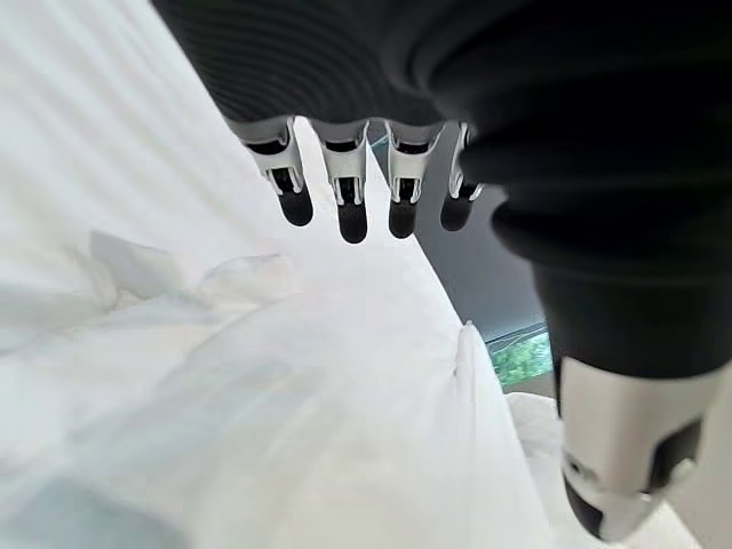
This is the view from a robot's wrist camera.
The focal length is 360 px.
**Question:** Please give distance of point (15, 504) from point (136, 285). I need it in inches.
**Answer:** 5.3 in

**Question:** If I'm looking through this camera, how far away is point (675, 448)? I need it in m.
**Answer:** 0.068 m

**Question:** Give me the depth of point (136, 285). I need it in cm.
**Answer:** 24.5 cm

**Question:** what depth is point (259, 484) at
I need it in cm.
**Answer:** 22.8 cm

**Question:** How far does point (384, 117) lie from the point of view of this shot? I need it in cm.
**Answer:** 8.5 cm

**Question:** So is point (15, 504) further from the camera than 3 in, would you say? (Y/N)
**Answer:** Y

